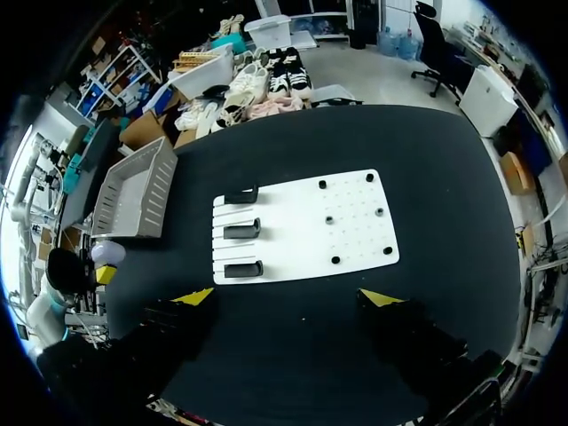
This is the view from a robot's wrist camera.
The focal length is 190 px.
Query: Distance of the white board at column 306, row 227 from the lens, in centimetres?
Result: 28.6 cm
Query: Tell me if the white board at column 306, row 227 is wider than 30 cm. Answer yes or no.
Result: no
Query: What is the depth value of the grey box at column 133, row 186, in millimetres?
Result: 441 mm
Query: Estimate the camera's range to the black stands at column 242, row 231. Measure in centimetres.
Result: 27.9 cm
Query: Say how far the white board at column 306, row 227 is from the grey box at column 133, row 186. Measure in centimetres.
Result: 55.9 cm
